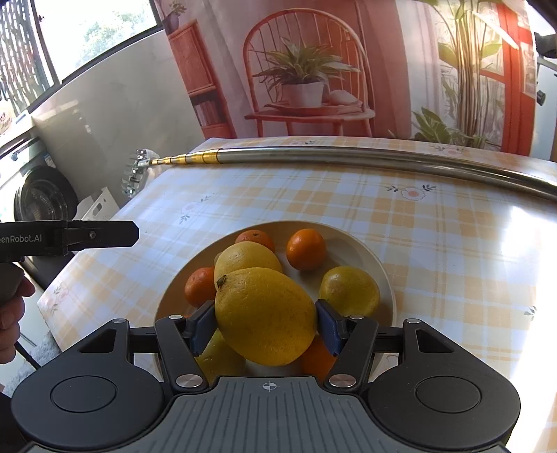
estimated width of the lemon at (265, 315) (metres) = 0.047
the yellow plaid cloth at (467, 253)–the washing machine at (53, 202) distance (metres) = 1.681
depth at the yellow plaid cloth at (467, 253) (metres) = 0.199
